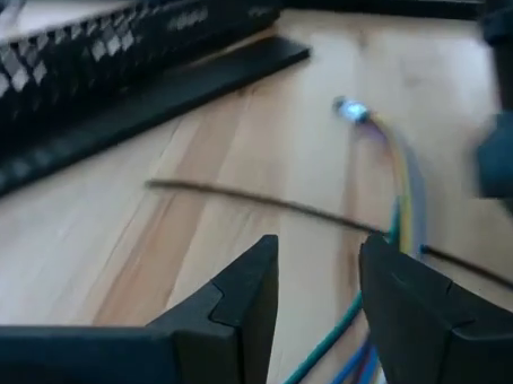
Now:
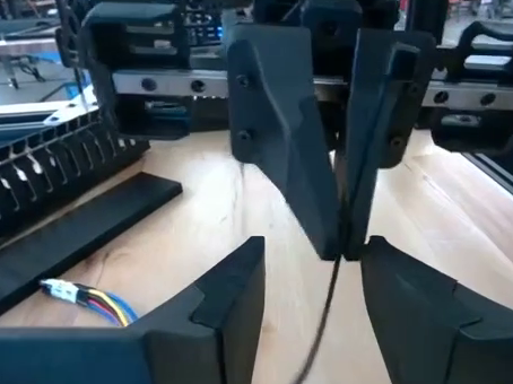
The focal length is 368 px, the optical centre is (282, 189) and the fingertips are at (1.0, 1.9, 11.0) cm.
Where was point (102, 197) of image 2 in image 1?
[242, 49]
